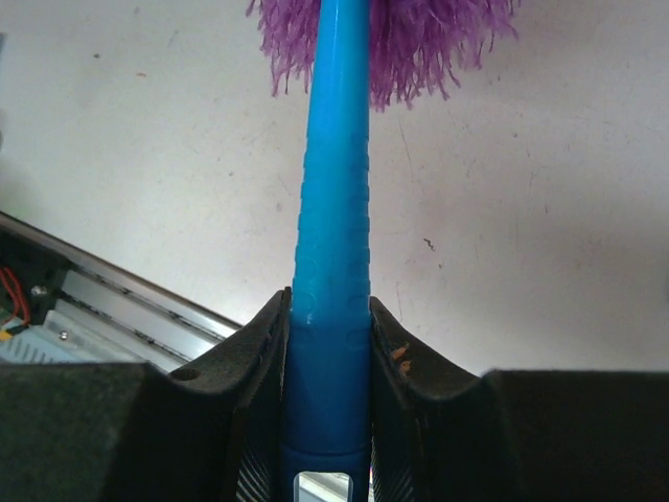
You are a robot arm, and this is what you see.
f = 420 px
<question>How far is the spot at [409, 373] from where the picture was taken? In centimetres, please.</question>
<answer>7.8 centimetres.</answer>
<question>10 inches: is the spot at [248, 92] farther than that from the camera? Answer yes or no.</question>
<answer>Yes.</answer>
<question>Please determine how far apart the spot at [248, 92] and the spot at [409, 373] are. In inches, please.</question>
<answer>13.2 inches.</answer>
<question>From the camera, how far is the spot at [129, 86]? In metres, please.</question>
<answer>0.395 metres.</answer>
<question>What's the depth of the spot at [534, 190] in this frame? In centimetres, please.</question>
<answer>28.5 centimetres.</answer>
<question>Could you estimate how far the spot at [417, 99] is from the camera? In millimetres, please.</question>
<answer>314 millimetres.</answer>
